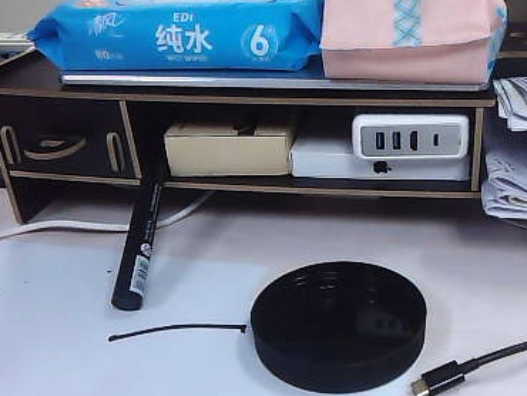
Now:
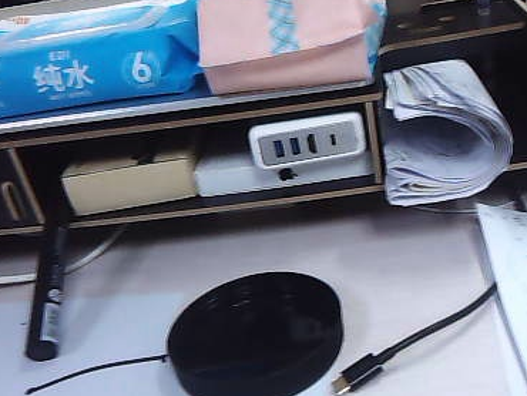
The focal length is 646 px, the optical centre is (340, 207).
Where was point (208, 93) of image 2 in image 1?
[321, 75]
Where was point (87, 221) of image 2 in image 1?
[182, 182]
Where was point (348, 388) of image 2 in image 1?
[427, 391]
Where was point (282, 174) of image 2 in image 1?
[377, 166]
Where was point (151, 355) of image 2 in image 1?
[233, 323]
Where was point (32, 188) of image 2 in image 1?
[134, 142]
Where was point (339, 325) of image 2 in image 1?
[423, 327]
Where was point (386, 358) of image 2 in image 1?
[470, 369]
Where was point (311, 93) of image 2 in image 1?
[422, 90]
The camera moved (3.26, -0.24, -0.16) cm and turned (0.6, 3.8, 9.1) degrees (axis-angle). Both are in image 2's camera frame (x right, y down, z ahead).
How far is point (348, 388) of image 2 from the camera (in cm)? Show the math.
Match in image 1: (427, 391)
Lens distortion: small
Without the rotation = (427, 391) rotated by (-0.6, -3.8, -9.1) degrees = (412, 384)
Shift in x = 412 - 348 = 64 px
Pixels from centre = 412 - 340 = 72 px
Depth = (focal length * move right - pixels from centre * move ahead) / shift = (646 * 3.26 - 72 * (-0.16)) / 64 = (2105.96 - (-11.52)) / 64 = 2117.48 / 64 = 33.1 cm
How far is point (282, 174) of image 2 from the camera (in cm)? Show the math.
Match in image 1: (377, 166)
Lens distortion: small
Without the rotation = (377, 166) rotated by (-0.6, -3.8, -9.1) degrees = (328, 171)
Shift in x = 328 - 282 = 46 px
Pixels from centre = 328 - 340 = -12 px
Depth = (focal length * move right - pixels from centre * move ahead) / shift = (646 * 3.26 - (-12) * (-0.16)) / 46 = (2105.96 - 1.92) / 46 = 2104.04 / 46 = 45.7 cm
